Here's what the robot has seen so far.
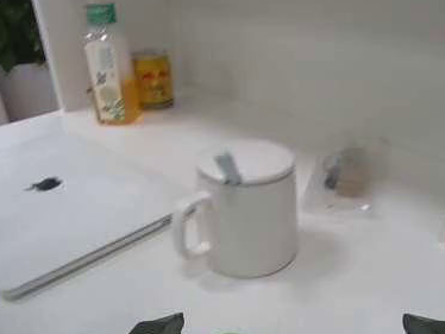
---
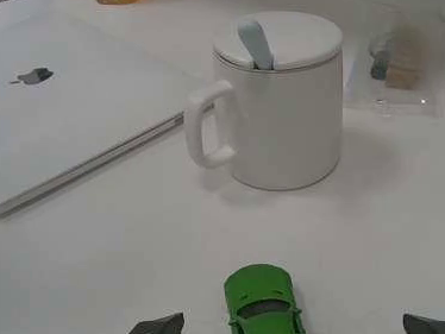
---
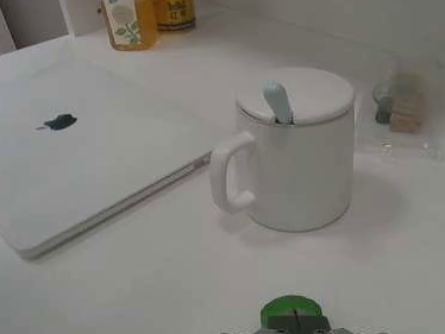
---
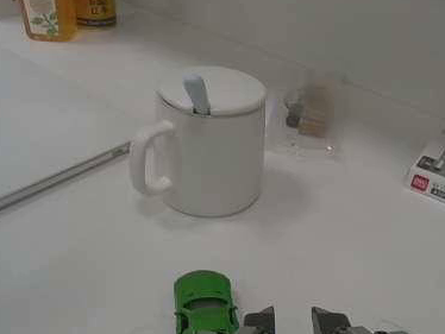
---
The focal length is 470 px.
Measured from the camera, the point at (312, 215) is 398 millimetres away.
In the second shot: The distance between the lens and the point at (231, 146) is 327 millimetres.
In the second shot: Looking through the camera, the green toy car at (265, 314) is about 219 millimetres away.
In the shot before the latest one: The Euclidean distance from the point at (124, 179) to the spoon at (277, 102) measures 182 millimetres.
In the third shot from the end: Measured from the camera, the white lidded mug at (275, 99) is 292 millimetres away.
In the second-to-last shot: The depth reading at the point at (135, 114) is 509 millimetres.
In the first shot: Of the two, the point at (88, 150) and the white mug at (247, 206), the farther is the point at (88, 150).
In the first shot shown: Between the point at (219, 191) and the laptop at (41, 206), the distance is 244 millimetres.
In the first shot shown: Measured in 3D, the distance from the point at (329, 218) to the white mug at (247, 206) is 146 millimetres.
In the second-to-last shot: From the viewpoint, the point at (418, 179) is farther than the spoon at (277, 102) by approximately 106 millimetres.
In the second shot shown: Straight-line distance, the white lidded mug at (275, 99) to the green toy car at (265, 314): 135 millimetres.
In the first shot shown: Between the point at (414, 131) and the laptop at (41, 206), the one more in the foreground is the laptop at (41, 206).
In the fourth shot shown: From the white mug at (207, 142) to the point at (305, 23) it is 380 millimetres.
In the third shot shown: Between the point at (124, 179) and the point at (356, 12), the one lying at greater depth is the point at (356, 12).
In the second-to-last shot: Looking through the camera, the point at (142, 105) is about 526 millimetres away.
